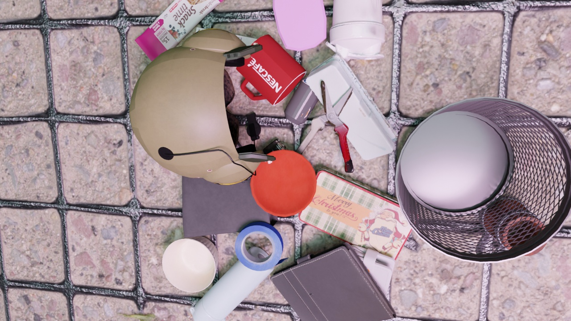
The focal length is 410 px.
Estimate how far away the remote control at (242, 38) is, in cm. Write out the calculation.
Opposite edges: (195, 30), (253, 42)
Actual span across the view: about 11.6 cm
Span in the image = sqrt((253 - 195)^2 + (42 - 30)^2) = 59 px
Distance = focal length * actual span / span in the image = 410 * 11.6 / 59 = 80.6 cm
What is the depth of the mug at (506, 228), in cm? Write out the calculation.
Opposite edges: (482, 225), (544, 225)
Actual span across the view: about 10.7 cm
Span in the image = 544 - 482 = 62 px
Distance = focal length * actual span / span in the image = 410 * 10.7 / 62 = 70.8 cm
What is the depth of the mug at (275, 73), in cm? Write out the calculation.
Opposite edges: (254, 41), (298, 83)
Actual span across the view: about 11.3 cm
Span in the image = sqrt((298 - 254)^2 + (83 - 41)^2) = 61 px
Distance = focal length * actual span / span in the image = 410 * 11.3 / 61 = 76.0 cm
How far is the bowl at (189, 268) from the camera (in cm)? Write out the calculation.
Opposite edges: (189, 238), (189, 292)
Actual span across the view: about 11.4 cm
Span in the image = 292 - 238 = 54 px
Distance = focal length * actual span / span in the image = 410 * 11.4 / 54 = 86.6 cm
